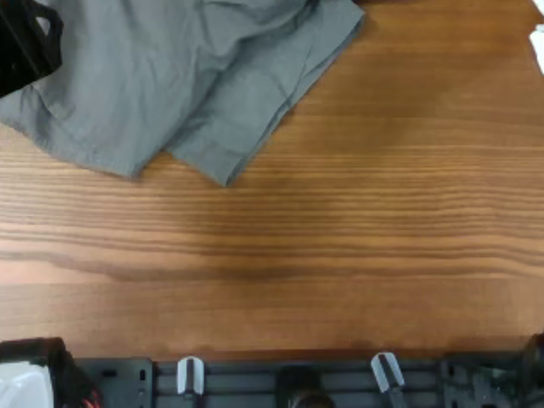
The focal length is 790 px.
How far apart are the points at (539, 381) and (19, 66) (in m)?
0.533
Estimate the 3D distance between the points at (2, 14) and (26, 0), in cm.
3.2
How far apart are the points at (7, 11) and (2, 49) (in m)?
0.028
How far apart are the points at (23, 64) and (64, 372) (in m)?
0.298
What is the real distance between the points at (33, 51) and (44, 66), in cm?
1.6
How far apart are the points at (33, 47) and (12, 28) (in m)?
0.028
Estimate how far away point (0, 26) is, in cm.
56.2
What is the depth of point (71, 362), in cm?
71.9
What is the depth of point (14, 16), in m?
0.568
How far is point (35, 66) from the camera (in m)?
0.570
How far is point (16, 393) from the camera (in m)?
0.626
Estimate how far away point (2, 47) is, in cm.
56.8
